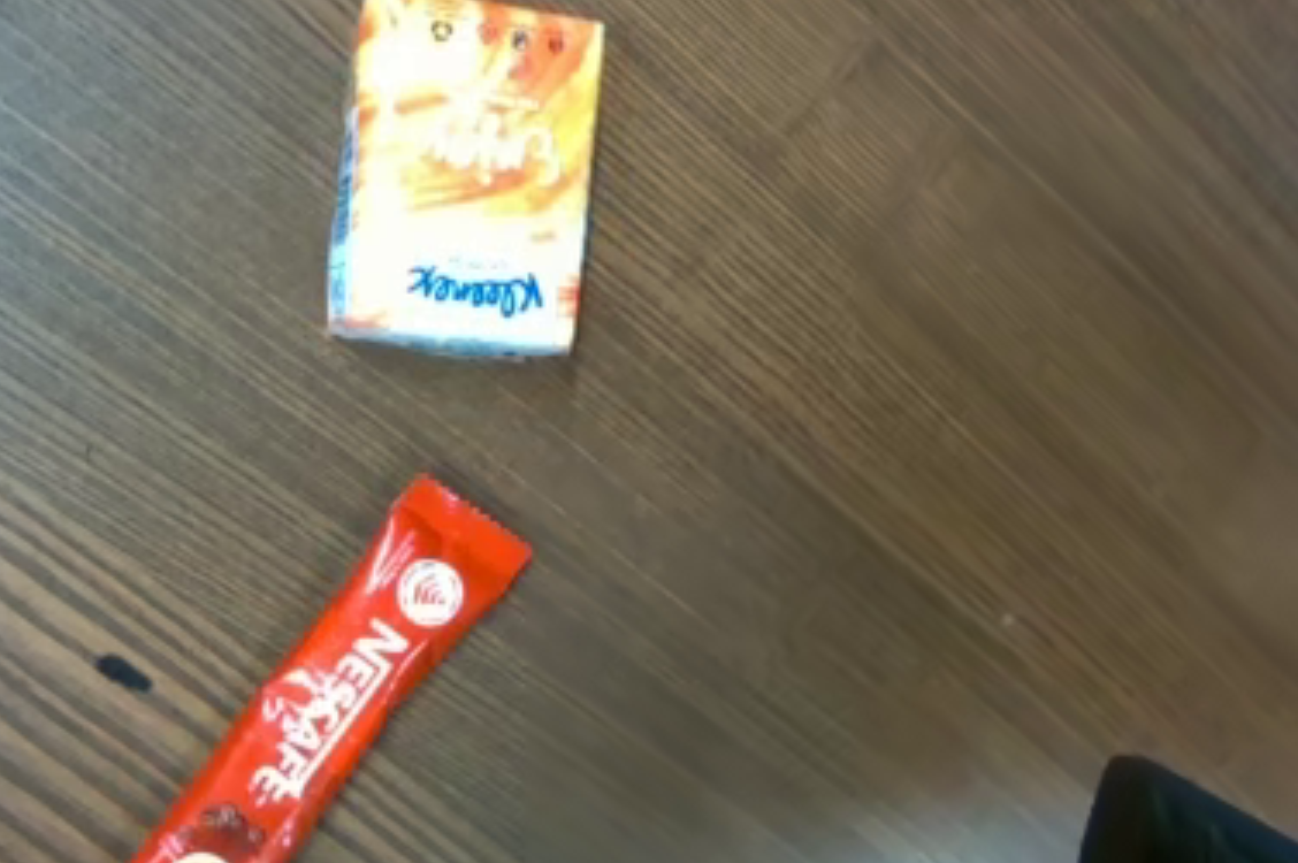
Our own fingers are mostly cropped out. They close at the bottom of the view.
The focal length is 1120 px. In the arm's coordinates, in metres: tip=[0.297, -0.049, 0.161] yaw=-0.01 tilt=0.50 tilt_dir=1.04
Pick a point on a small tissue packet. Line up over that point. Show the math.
Small tissue packet: at (467, 170)
Going straight down, the gripper lands at: (329, 552)
Gap right in the picture ≈ 0.027 m
Gap up in the picture ≈ 0.084 m
Picture right, in the arm's axes = (cos(yaw), sin(yaw)) = (cos(-0.01), sin(-0.01)) = (1.000, -0.010)
Picture up, in the arm's axes = (-sin(yaw), cos(yaw)) = (0.010, 1.000)
Move = gap right × picture right + gap up × picture up = 0.027 × (1.000, -0.010) + 0.084 × (0.010, 1.000) = (0.028, 0.084) m
Goal = tip + move = (0.297, -0.049) + (0.028, 0.084) = (0.325, 0.035) m
Length of the move = √(0.028² + 0.084²) = 0.089 m
Lined up before the move (within 0.02 m)? 0.089 ≥ 0.02, so no
